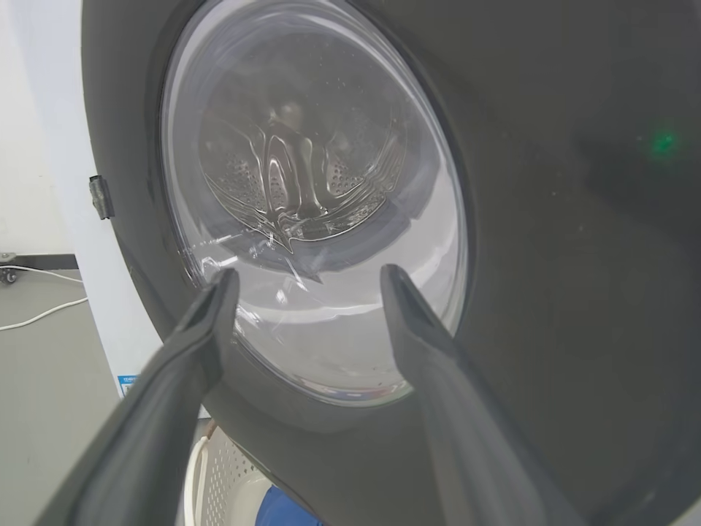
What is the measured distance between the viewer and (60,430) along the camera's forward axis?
1.956 feet

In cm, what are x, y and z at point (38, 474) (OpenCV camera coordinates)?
(-50.1, 34.2, 52.7)

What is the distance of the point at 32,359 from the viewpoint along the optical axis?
72.5 centimetres

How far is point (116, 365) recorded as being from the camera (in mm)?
525

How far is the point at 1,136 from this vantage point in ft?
2.656

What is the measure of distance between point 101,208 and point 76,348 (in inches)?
22.70

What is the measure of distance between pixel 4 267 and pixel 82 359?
1.636 feet

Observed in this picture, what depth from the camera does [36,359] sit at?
72.6 cm

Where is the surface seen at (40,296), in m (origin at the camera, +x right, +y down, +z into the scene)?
(-0.854, 0.095, 0.912)

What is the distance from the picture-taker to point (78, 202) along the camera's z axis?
39.1 cm

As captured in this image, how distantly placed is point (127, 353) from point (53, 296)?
0.630m

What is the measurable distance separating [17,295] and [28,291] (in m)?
0.029

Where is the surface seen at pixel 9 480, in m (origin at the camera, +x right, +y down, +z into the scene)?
(-0.541, 0.348, 0.514)

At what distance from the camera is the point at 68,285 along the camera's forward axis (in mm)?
961

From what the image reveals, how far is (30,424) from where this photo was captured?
600mm

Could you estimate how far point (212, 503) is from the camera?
0.441 meters

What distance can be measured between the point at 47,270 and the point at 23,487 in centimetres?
72.7
